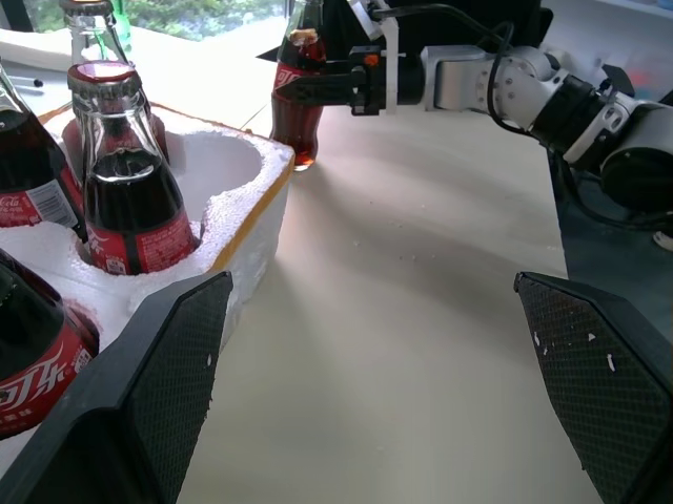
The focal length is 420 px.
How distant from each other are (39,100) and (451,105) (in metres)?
0.459

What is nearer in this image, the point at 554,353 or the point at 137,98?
the point at 554,353

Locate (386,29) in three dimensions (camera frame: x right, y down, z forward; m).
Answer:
(0.043, -0.191, 0.350)

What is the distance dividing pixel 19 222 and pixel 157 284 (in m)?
0.094

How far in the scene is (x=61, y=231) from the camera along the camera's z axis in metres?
0.224

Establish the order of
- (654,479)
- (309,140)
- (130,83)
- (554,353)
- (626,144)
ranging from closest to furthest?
(654,479) → (554,353) → (130,83) → (626,144) → (309,140)

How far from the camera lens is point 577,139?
344 millimetres

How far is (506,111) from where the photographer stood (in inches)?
14.47

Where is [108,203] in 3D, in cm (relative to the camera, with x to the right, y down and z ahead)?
(-10.9, -2.4, 19.6)

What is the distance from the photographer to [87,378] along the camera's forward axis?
6.1 centimetres

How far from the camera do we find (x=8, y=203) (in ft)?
0.719

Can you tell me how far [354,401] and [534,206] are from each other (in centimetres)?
33.0

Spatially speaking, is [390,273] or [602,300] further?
[390,273]

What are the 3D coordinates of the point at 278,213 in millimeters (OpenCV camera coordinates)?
(-44, -30, 311)

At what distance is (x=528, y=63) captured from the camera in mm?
342

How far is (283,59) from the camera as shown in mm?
389

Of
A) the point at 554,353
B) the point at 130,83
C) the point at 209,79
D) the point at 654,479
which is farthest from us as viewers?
the point at 209,79

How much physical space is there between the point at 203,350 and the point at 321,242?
0.969ft

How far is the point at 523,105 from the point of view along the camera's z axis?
0.355 m

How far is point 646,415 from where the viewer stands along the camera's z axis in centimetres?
6.0

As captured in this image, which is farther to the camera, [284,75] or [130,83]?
[284,75]

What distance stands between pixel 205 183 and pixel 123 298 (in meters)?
0.127

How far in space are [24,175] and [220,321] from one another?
19.6 centimetres
